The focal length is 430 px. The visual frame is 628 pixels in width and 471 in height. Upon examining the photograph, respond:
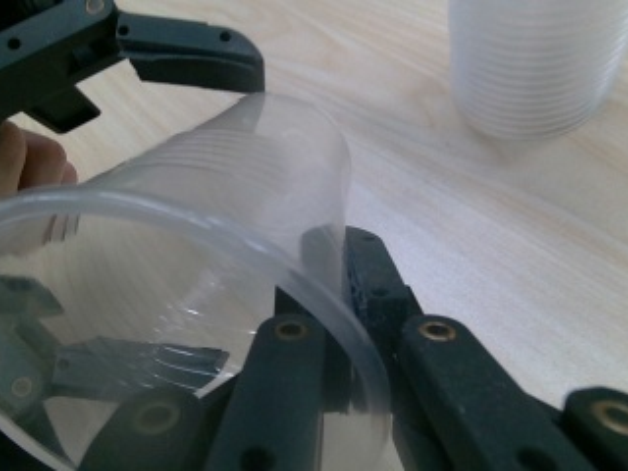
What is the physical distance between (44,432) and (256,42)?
0.885 ft

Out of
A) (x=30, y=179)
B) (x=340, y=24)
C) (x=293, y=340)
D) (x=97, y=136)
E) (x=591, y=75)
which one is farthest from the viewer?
(x=97, y=136)

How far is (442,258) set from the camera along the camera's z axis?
187mm

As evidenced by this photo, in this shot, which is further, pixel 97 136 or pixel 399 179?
pixel 97 136

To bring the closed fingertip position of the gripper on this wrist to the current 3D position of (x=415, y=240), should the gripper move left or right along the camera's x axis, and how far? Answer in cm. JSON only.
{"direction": "right", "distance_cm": 4.0}

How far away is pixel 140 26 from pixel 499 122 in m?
0.16

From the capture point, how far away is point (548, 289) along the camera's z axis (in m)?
0.17

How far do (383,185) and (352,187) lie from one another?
0.02m

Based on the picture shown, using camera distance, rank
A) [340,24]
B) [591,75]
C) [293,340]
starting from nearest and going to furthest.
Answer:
[293,340] < [591,75] < [340,24]

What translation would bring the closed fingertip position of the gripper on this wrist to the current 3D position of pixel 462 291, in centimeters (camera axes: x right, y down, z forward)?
(5.6, 1.7, 6.6)

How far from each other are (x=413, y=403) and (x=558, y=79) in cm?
15.5

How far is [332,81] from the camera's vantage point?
0.25 m

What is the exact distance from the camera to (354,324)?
0.08 metres

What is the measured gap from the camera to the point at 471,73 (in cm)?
18.9

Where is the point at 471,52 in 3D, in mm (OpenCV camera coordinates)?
(66, -76, 179)

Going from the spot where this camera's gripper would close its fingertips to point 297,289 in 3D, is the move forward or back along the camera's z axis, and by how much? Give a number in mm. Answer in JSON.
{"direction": "back", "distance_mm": 38}

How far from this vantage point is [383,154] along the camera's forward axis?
220mm

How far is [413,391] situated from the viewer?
0.07 meters

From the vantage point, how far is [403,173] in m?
0.21

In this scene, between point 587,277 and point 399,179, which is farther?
point 399,179

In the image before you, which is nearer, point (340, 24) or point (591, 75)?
point (591, 75)

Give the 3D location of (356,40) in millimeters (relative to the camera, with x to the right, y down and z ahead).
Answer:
(26, -121, 265)

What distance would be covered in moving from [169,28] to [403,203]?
0.419ft

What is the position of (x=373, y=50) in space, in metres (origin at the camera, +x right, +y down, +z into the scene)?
(0.036, -0.112, 0.257)

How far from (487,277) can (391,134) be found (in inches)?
3.54

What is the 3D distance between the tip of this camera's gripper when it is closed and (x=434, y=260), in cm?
8.9

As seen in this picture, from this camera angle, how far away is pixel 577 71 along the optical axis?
169 millimetres
